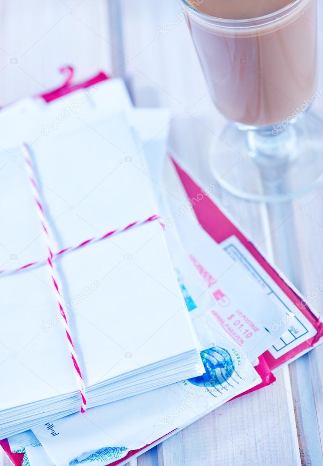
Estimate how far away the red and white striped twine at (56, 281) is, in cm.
61.7
